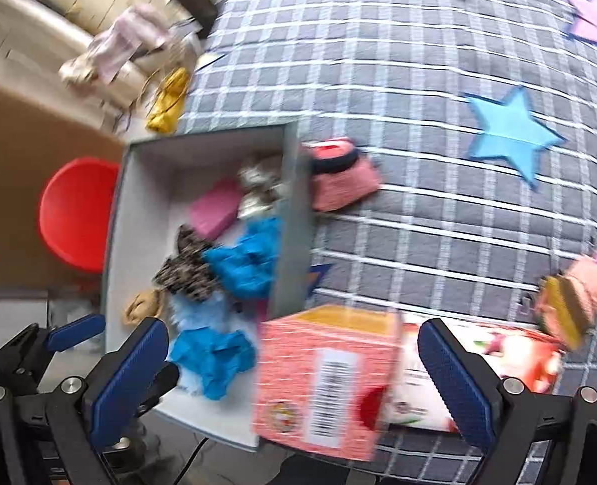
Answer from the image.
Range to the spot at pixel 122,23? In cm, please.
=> 59.1 cm.
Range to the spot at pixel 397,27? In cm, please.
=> 31.9 cm.
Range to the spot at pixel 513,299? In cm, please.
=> 25.6 cm.
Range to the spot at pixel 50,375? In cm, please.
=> 70.5 cm.
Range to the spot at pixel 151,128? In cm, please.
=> 108.5 cm.
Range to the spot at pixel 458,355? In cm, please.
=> 8.3 cm.
